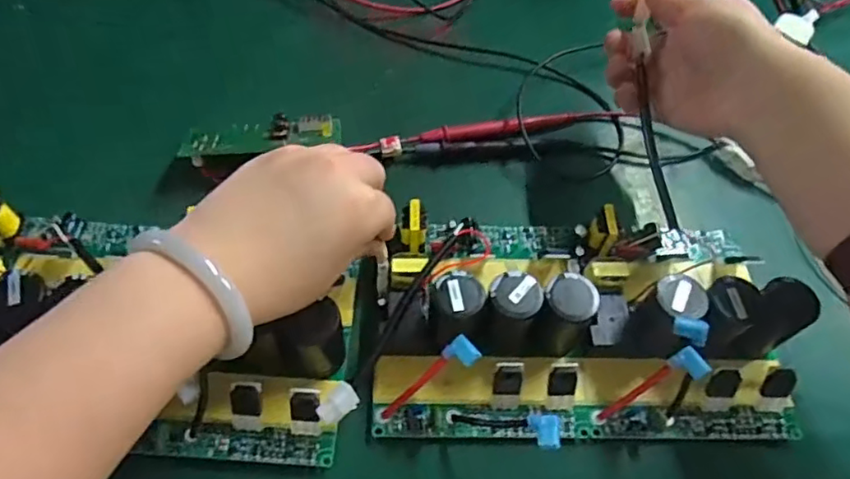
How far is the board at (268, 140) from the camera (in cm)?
41.1
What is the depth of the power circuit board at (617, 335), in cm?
34.8
